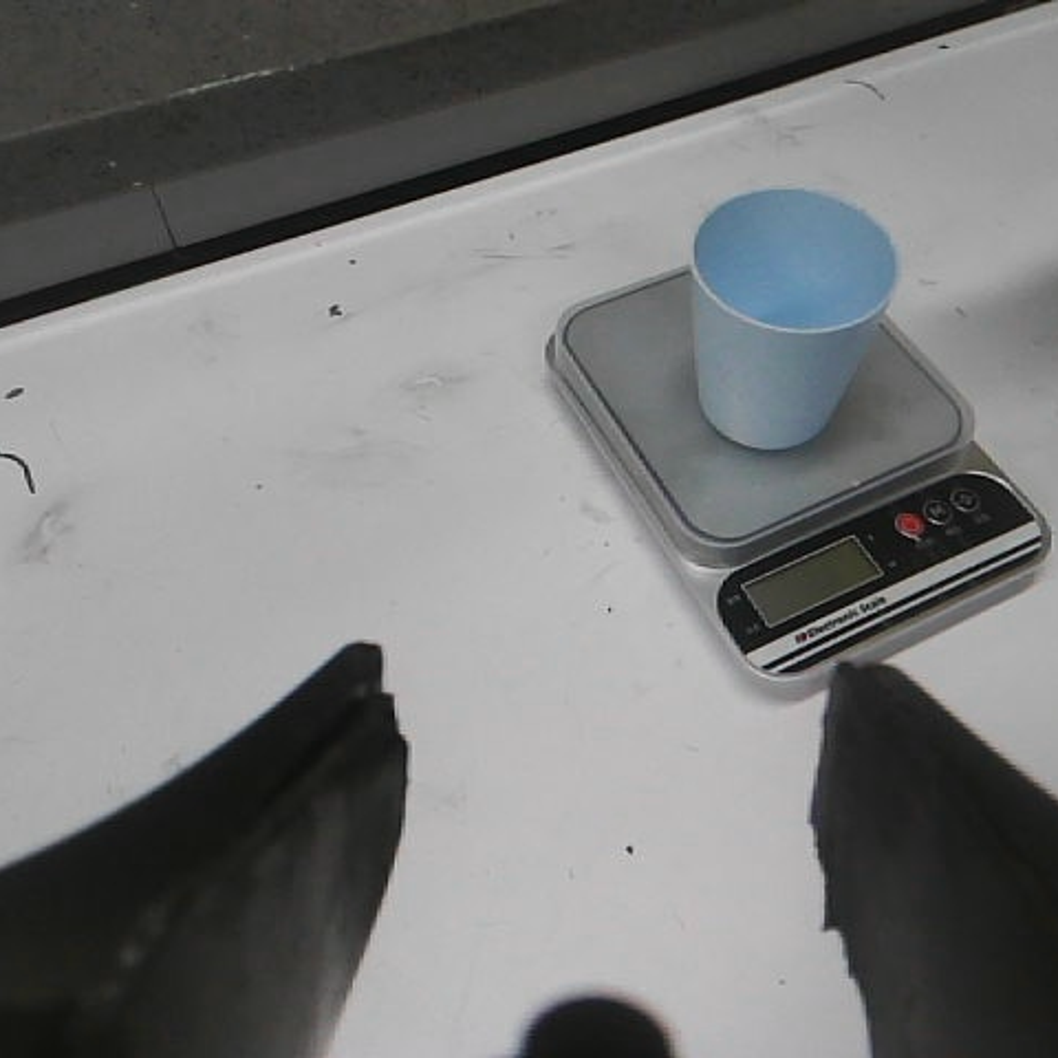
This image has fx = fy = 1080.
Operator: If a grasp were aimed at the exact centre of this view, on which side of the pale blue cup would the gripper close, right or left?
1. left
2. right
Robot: 1. left
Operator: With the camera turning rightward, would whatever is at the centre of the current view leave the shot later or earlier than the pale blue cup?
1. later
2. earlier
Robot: 2. earlier
